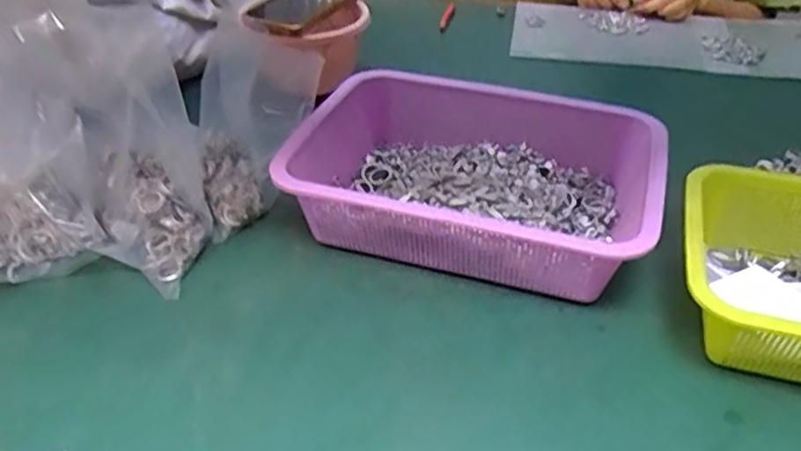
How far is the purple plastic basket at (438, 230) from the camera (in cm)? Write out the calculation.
Edge pixels: (274, 155), (664, 221)
Real size ≈ 34.8 cm
Size in the image = √((664 − 274)² + (221 − 155)²) = 396 px
Focal length ≈ 700 px
Distance = focal length × real size / size in the image = 700 × 34.8 / 396 = 61.5 cm
